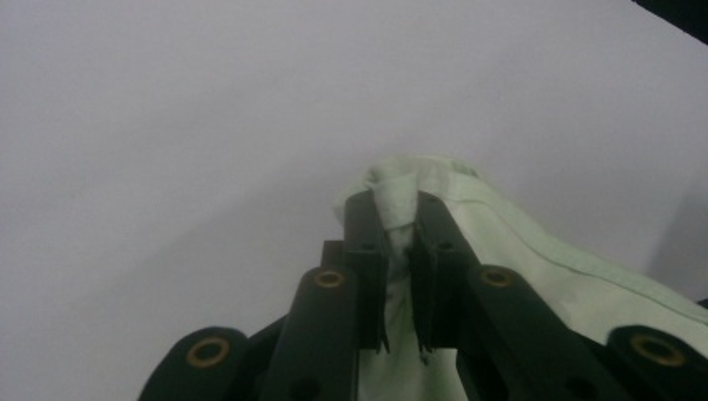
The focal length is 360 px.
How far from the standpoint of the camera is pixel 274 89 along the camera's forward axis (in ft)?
0.699

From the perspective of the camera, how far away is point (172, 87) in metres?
0.200

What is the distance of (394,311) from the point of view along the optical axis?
3.57 inches

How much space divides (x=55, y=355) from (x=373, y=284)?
13.4 centimetres

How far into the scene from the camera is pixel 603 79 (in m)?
0.278

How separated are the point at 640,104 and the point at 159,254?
337 millimetres

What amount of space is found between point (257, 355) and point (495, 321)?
0.134 ft

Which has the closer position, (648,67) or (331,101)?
(331,101)

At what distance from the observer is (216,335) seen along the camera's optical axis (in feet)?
0.200

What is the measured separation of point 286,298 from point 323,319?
0.343 ft

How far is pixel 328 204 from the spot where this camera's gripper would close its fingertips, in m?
0.075

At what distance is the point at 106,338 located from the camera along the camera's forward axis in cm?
14.0

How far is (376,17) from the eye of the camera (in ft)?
0.858

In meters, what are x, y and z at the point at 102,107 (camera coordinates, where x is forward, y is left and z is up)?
(0.186, 0.130, 0.048)

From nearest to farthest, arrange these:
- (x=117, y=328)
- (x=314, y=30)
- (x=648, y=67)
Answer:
(x=117, y=328), (x=314, y=30), (x=648, y=67)

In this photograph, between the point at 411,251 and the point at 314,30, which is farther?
the point at 314,30

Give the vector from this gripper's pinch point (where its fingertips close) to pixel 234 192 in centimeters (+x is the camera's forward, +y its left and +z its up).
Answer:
(6.5, 6.8, 1.1)

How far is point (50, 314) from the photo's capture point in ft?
0.459

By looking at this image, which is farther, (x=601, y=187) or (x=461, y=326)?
(x=601, y=187)

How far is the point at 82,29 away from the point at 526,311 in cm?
26.4

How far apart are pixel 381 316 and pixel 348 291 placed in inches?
0.74

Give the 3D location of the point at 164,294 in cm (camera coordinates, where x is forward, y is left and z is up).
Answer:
(15.1, 8.0, -3.9)

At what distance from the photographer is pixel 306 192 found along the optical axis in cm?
18.6

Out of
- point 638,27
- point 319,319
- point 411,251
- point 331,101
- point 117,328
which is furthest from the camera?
point 638,27

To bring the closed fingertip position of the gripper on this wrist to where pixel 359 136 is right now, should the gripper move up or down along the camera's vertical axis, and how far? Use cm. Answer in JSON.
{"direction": "up", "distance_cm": 4.5}

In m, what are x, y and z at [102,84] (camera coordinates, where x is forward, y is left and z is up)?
(0.193, 0.135, 0.063)

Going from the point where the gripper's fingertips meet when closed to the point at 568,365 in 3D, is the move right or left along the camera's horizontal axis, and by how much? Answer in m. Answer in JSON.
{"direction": "right", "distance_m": 0.021}
